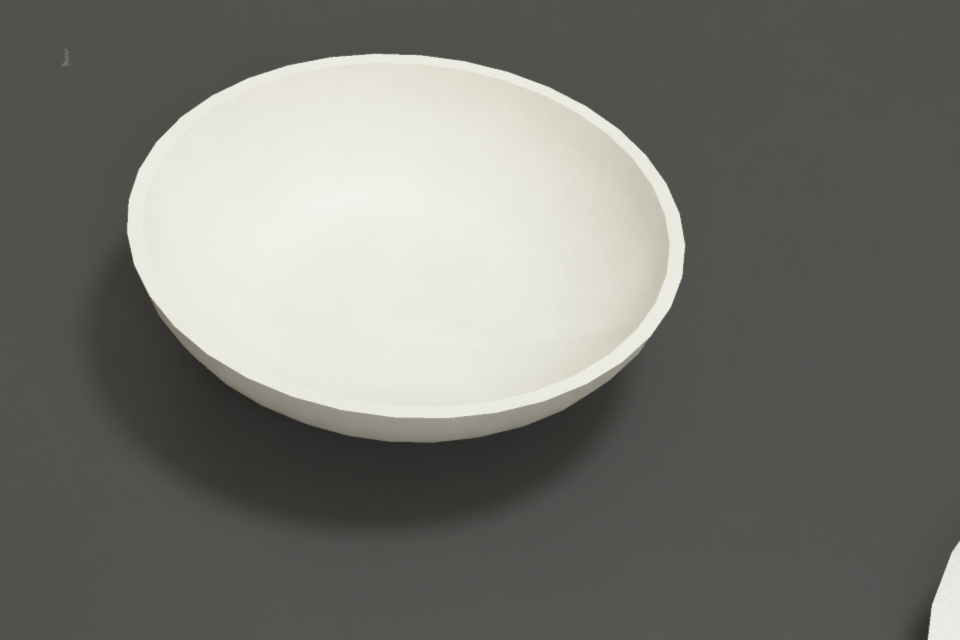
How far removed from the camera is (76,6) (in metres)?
0.63

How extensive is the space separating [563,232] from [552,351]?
0.106ft

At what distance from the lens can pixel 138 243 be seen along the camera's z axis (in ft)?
1.74

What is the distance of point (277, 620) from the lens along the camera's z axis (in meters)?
0.50

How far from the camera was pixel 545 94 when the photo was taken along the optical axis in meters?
0.58

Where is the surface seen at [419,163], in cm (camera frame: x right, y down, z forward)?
(-1.3, -3.3, 58.4)

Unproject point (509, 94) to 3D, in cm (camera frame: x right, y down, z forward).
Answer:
(0.6, -4.7, 58.0)

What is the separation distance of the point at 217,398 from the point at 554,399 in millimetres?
72

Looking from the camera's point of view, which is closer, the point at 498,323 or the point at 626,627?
the point at 626,627

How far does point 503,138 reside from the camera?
1.910ft

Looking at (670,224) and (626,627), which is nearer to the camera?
(626,627)

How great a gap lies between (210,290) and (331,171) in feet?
0.15

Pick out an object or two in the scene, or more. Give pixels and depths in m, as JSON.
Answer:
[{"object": "bowl", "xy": [405, 245], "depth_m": 0.574}]

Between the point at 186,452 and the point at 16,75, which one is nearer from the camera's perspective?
the point at 186,452

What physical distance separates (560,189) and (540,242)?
0.01 meters

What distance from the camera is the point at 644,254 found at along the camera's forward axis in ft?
1.82

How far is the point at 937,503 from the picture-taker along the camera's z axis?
0.54 meters

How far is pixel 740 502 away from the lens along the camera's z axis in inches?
20.95
